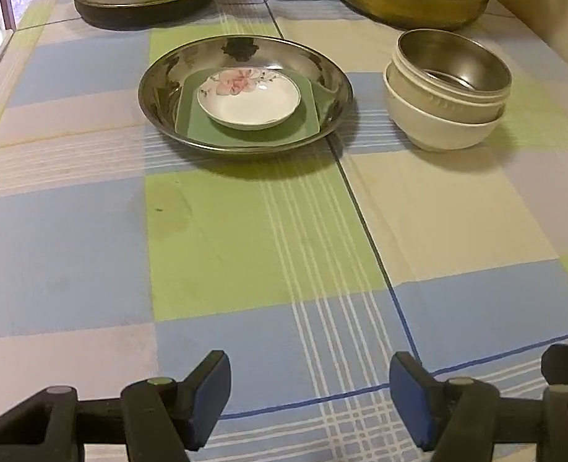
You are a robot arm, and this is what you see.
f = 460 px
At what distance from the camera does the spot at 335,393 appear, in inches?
11.3in
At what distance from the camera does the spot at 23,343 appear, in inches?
11.4in
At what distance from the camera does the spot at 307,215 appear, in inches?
15.1in
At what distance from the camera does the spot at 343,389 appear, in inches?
11.4in
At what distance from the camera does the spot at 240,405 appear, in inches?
10.9in
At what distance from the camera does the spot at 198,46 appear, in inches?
19.2in
